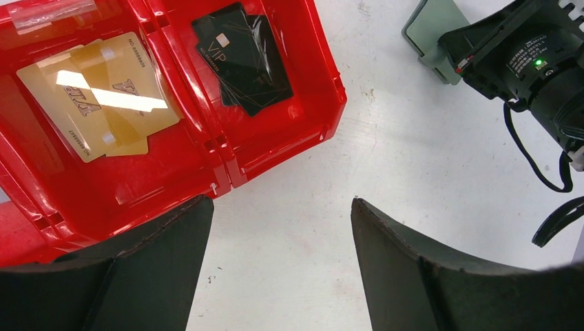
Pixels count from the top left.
Question: Could you work out the 3D offset from the gripper's fingertips to the tan-gold credit card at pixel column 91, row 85? Three numbers please, in centimeters, along the camera axes: x right, y down, z forward.
Answer: (-16.6, -8.9, 10.5)

